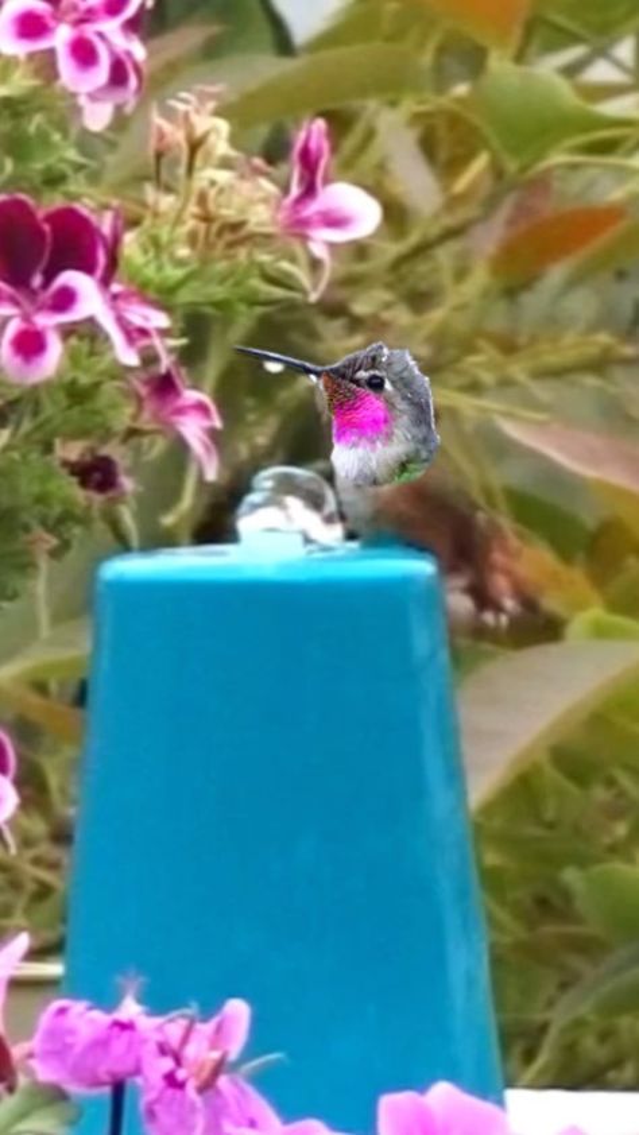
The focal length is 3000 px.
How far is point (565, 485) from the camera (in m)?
1.093
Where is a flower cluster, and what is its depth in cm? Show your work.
Pixel: (254, 188)
Edges: (151, 142), (370, 233)
Size in pixels = √((370 - 151)² + (233 - 142)²) = 237 px
Actual size ≈ 5.8 cm
Depth = focal length × actual size / size in pixels = 3000 × 5.8 / 237 = 73.4 cm
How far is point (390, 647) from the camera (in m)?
0.664
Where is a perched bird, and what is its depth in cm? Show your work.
Pixel: (403, 472)
Edges: (255, 348), (508, 615)
Size in pixels = √((508 - 255)² + (615 - 348)²) = 368 px
Actual size ≈ 8.2 cm
Depth = focal length × actual size / size in pixels = 3000 × 8.2 / 368 = 66.8 cm
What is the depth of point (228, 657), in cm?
65.9
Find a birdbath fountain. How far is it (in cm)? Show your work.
Pixel: (285, 817)
Edges: (216, 550), (370, 1128)
Size in pixels = √((370 - 216)² + (1128 - 550)²) = 598 px
Actual size ≈ 13.2 cm
Depth = focal length × actual size / size in pixels = 3000 × 13.2 / 598 = 66.2 cm
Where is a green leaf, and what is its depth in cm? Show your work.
Pixel: (329, 84)
Edges: (224, 108), (418, 62)
Size in pixels = √((418 - 224)² + (108 - 62)²) = 199 px
Actual size ≈ 6.7 cm
Depth = focal length × actual size / size in pixels = 3000 × 6.7 / 199 = 101.0 cm
